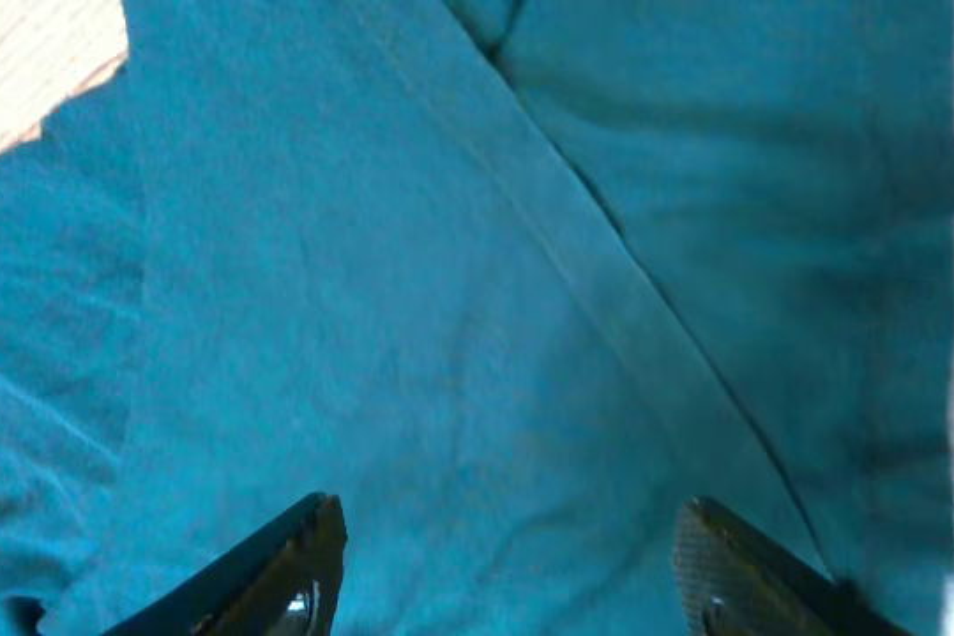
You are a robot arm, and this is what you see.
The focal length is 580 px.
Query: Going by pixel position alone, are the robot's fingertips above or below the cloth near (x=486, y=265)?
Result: below
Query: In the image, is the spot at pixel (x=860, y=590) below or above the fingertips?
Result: below
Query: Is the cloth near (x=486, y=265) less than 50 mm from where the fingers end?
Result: nope
